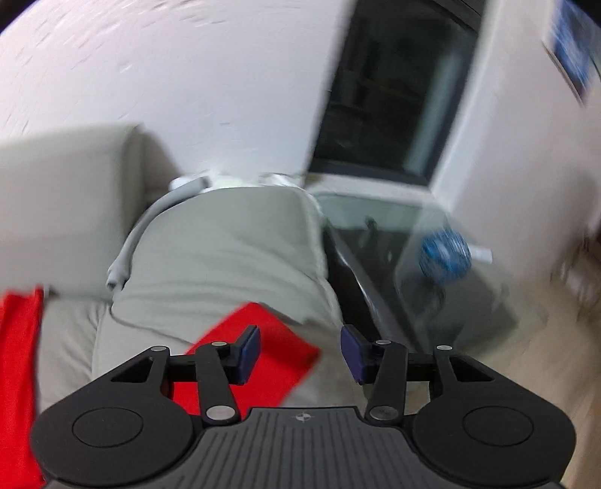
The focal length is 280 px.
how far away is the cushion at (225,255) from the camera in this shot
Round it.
about 32 cm
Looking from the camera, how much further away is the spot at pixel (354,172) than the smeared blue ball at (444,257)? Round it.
about 32 cm
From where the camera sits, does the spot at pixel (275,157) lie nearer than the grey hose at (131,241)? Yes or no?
no
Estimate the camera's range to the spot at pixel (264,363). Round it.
about 23 cm
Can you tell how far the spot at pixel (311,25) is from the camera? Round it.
about 39 cm
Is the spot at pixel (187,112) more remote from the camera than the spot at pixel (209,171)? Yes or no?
no
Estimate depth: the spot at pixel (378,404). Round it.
about 6 cm
